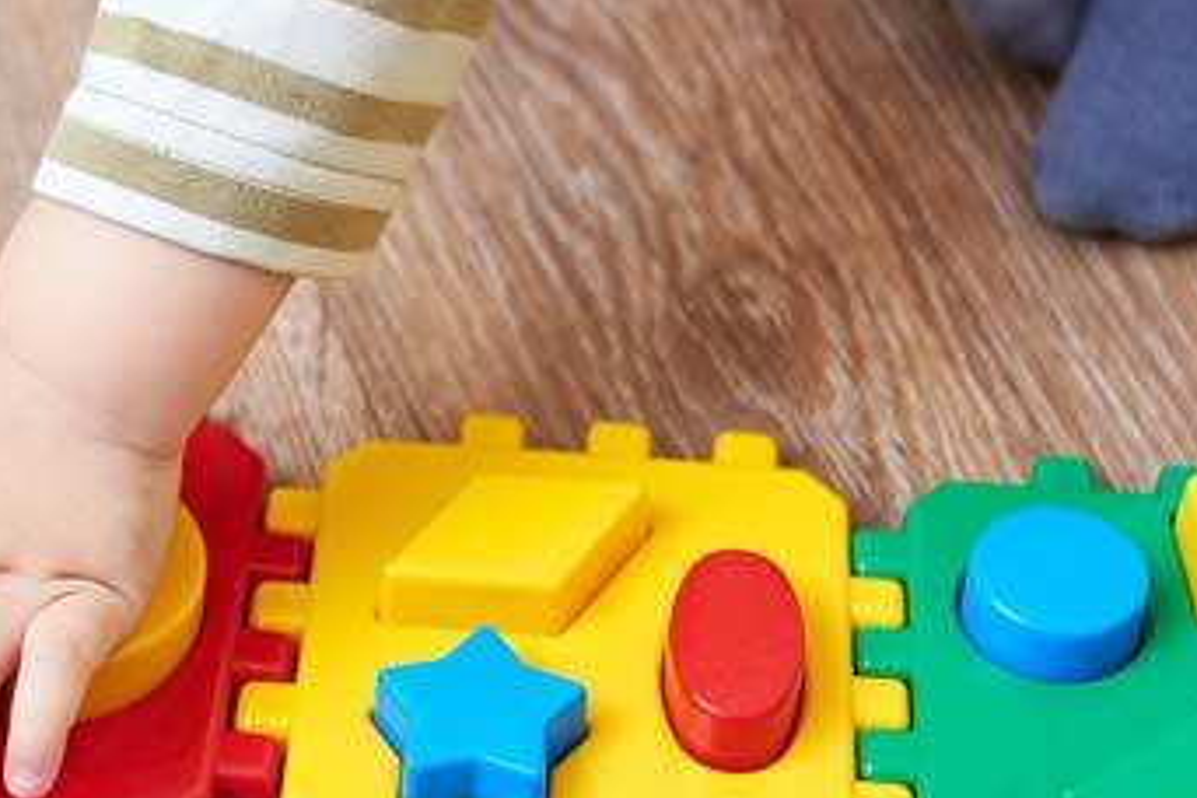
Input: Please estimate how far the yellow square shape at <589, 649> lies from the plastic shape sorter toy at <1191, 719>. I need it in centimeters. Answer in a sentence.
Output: It comes to 10.2 centimetres.
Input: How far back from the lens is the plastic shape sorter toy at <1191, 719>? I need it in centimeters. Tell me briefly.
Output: 69.7 centimetres from the camera.
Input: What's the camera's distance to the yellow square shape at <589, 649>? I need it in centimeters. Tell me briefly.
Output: Around 71.4 centimetres.
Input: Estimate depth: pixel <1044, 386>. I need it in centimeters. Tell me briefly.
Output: Estimated at 77.8 centimetres.
